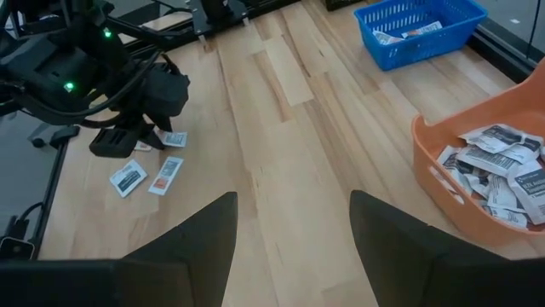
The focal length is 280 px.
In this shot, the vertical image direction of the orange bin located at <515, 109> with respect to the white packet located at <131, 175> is up.
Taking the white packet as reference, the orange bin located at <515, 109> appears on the right side in the photo.
